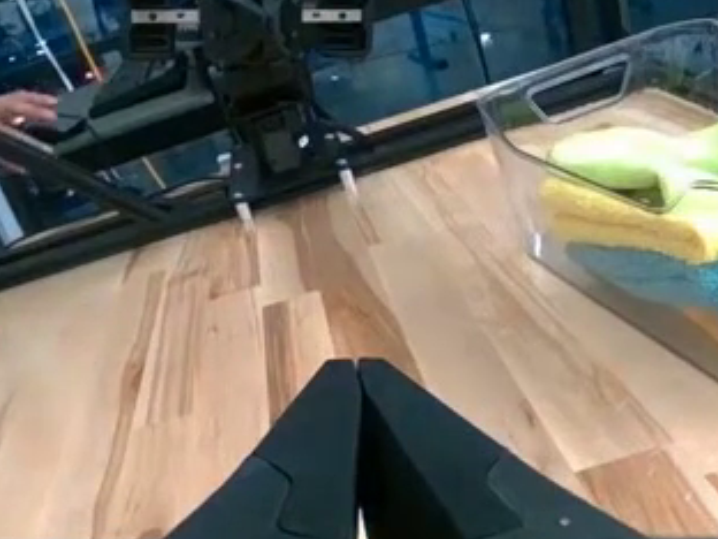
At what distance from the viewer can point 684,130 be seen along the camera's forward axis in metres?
0.631

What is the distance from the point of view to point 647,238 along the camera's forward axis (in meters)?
0.358

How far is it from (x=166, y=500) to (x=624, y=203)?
0.886 ft

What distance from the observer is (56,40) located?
3.418m

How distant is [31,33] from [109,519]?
355.6 cm

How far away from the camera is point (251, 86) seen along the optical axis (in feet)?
2.273

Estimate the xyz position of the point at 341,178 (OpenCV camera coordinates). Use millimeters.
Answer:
(-19, -90, 740)

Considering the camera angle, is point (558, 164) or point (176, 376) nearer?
point (558, 164)

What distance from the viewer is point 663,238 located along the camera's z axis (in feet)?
1.138

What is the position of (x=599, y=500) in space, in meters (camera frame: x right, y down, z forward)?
(0.095, 0.093, 0.308)

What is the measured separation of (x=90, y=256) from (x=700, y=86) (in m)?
0.592

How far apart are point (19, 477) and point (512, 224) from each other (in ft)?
1.220

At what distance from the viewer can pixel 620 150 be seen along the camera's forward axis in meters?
0.398

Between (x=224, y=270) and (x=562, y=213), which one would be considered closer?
(x=562, y=213)

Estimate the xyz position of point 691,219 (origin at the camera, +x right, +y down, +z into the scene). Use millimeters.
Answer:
(140, -21, 329)

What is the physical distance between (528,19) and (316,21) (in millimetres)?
3043

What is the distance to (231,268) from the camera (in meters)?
0.620

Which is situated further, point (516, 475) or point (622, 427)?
point (622, 427)

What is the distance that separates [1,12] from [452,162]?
3.353 meters

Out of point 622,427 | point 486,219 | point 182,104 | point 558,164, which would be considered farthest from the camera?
point 182,104

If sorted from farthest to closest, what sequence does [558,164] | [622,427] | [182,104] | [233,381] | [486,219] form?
[182,104], [486,219], [233,381], [558,164], [622,427]

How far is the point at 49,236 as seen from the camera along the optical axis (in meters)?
0.802

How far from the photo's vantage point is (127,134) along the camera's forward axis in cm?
103.2
